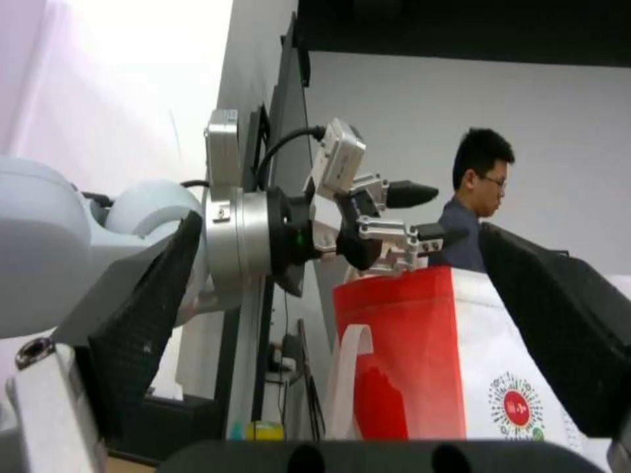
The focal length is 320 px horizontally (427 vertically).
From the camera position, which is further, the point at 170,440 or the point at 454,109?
the point at 454,109

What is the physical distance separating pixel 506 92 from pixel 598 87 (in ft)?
2.548

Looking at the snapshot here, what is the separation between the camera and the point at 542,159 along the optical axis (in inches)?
111.88

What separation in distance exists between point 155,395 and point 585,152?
353.5 centimetres

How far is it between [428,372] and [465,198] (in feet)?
3.433

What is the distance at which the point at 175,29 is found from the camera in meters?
1.035

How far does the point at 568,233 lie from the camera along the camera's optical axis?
2664mm

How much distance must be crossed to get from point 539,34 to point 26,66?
3.792 metres

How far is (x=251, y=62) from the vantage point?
125.8 centimetres

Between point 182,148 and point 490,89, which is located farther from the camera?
point 490,89

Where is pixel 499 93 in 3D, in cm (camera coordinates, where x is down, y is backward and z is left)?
(-103.5, -305.6, -177.4)

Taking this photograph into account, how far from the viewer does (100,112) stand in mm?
1022

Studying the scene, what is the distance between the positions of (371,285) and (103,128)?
3.378 ft

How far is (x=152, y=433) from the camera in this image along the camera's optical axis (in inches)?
26.19

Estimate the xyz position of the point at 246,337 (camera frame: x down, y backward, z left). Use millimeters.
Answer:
(300, -1268, 275)

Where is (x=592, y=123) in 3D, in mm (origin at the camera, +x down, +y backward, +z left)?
(-760, -2833, -2485)

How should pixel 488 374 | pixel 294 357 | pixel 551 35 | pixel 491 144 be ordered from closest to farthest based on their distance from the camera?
pixel 488 374 → pixel 491 144 → pixel 294 357 → pixel 551 35

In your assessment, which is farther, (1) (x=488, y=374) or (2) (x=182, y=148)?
(2) (x=182, y=148)

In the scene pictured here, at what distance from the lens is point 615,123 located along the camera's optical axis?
9.173 ft

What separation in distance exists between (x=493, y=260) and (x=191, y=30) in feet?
3.746

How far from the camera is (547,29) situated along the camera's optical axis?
295.8cm

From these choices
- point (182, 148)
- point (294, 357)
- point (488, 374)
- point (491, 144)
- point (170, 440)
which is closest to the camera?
point (488, 374)

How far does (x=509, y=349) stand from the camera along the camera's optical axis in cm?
30.6
